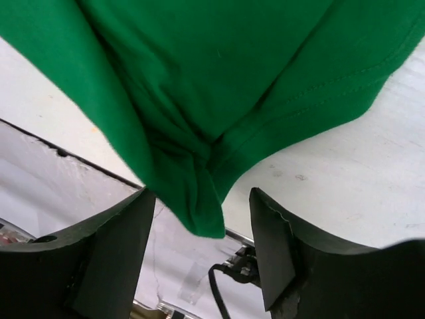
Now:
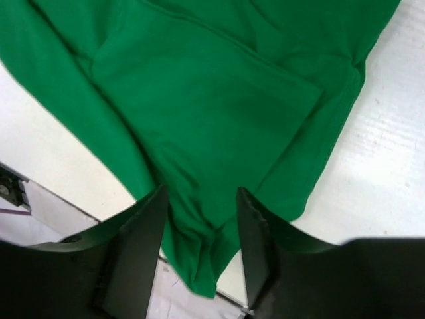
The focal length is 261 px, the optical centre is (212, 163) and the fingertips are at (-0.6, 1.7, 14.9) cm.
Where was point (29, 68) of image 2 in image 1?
out of view
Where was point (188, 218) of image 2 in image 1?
[166, 125]
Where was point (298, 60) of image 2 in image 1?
out of view
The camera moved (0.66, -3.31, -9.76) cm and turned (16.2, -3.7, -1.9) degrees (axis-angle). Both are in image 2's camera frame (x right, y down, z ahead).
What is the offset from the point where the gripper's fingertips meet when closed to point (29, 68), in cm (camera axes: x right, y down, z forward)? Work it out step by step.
In image 1: out of view, so can't triangulate
Estimated depth ≈ 26.6 cm
Right of the camera ≈ -19.0 cm
Down from the camera ≈ -9.8 cm
Offset = (right, down, depth) - fingertips = (-19.0, -9.8, 26.6) - (-0.6, 1.7, 14.9) = (-18.4, -11.5, 11.7) cm
If I closed now, would that point be between the fingertips? no
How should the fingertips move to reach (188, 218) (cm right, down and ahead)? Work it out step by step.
In image 1: (166, 125)
Lens distortion: small
With the camera's turn undone = (166, 125) rotated by (-16.2, 3.7, 1.9) degrees = (183, 198)
Disparity in y = 198 - 218 = -20 px
Pixels from centre = 198 - 163 = 35 px
Depth = (focal length × move down - pixels from centre × move ahead) / disparity = (261 × (-3.31) - 35 × (-9.76)) / (-20) = (-863.91 - (-341.6)) / (-20) = -522.31 / (-20) = 26.1 cm
Right of the camera = (x - centre x) × depth / focal length = (188 - 212) × 26.1 / 261 = -2.4 cm
Down from the camera = (y - centre y) × depth / focal length = (218 - 163) × 26.1 / 261 = 5.5 cm
Offset = (right, down, depth) - fingertips = (-2.4, 5.5, 26.1) - (-0.6, 1.7, 14.9) = (-1.8, 3.8, 11.2) cm
If I closed now, would that point be between the fingertips? no
